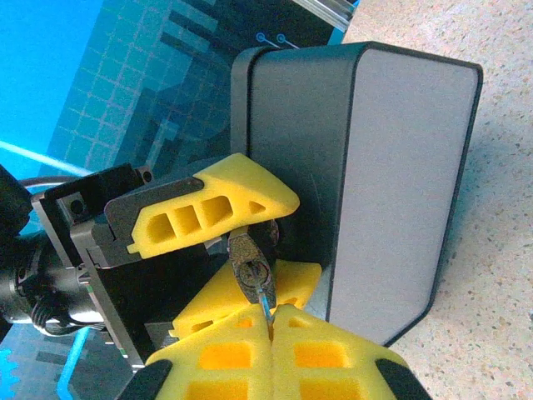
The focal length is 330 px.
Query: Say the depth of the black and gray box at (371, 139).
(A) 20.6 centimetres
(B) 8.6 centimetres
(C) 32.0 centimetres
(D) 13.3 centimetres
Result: (D) 13.3 centimetres
